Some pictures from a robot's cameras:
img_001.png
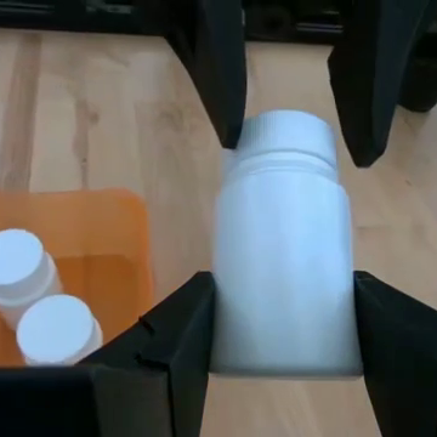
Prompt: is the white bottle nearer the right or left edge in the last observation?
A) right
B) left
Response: A

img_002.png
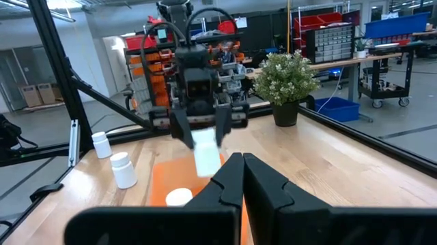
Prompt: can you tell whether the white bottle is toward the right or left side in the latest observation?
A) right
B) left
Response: B

